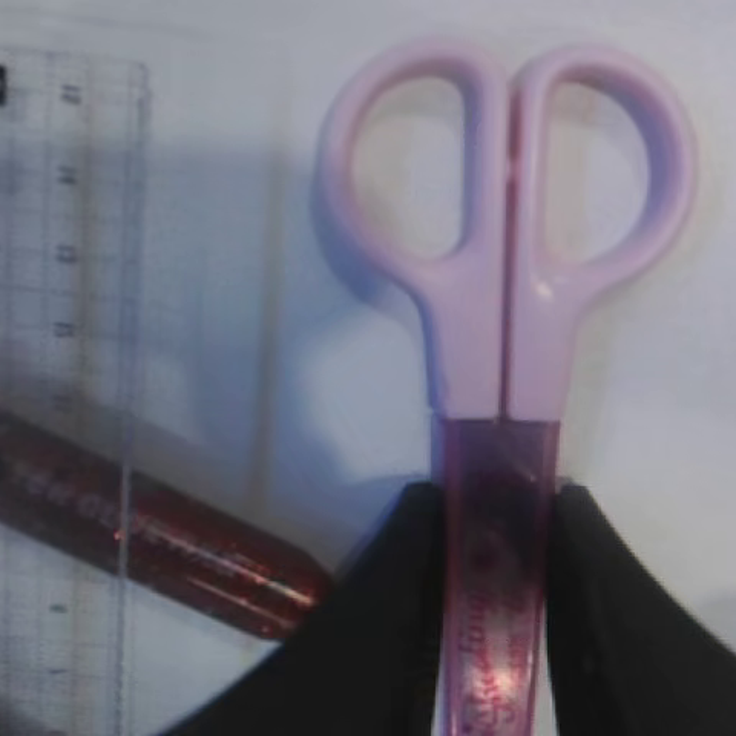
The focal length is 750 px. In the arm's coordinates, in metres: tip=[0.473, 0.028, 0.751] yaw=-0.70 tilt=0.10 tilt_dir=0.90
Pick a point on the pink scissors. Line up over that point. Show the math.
Pink scissors: at (500, 302)
Where the gripper would land: (496, 541)
Gap right in the picture ~ 0.000 m
Gap up in the picture ~ 0.040 m
Picture right, in the arm's axes = (cos(yaw), sin(yaw)) = (cos(-0.70), sin(-0.70)) = (0.765, -0.644)
Picture up, in the arm's axes = (-sin(yaw), cos(yaw)) = (0.644, 0.765)
Move = gap right * picture right + gap up * picture up = 0.000 * (0.765, -0.644) + 0.040 * (0.644, 0.765) = (0.026, 0.031) m
Target = tip + move = (0.473, 0.028) + (0.026, 0.031) = (0.499, 0.059) m
Length of the move = sqrt(0.026**2 + 0.031**2) = 0.040 m
Lined up before the move (within 0.02 m)? 0.040 >= 0.02, so no
